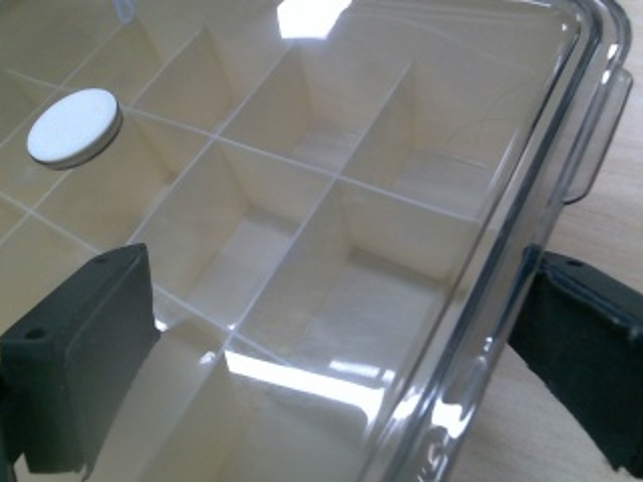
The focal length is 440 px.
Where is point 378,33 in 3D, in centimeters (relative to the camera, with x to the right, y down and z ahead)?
(2.2, -8.3, 17.5)

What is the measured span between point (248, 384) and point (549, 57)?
148 millimetres

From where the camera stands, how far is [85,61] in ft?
0.758

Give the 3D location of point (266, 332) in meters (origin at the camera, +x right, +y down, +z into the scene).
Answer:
(-0.019, 0.031, 0.148)

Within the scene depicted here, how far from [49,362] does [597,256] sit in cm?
18.3

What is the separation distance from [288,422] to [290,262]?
0.061 m

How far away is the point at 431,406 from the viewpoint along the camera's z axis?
0.080 m

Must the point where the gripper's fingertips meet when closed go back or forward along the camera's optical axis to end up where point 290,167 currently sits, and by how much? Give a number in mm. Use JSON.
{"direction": "forward", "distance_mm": 50}

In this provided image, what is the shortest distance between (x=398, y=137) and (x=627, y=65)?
0.400ft

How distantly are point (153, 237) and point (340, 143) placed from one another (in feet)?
0.340

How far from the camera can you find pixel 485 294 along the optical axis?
8.9 centimetres

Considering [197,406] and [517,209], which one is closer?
[517,209]

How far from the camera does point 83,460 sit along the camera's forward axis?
6.5cm

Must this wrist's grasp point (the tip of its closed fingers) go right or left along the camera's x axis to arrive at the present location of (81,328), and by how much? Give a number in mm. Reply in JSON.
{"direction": "left", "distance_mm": 37}

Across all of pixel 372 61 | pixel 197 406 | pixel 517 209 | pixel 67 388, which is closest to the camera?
pixel 67 388

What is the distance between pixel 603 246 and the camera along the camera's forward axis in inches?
6.84

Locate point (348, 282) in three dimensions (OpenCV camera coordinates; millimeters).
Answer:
(11, 17, 181)

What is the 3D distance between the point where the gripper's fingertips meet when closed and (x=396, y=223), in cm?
5.2

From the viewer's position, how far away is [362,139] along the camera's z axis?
0.165m

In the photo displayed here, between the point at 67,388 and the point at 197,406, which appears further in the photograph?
the point at 197,406

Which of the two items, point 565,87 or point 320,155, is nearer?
point 565,87

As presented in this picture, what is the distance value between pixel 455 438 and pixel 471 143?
0.471 feet

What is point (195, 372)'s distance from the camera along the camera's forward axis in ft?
0.580

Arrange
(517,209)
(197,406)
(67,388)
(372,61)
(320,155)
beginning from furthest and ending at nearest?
1. (320,155)
2. (372,61)
3. (197,406)
4. (517,209)
5. (67,388)

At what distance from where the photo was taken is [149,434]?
16.8 cm

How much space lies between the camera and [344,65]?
0.194 m

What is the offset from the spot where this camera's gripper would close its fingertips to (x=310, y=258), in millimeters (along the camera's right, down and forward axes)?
(-5, 0, 45)
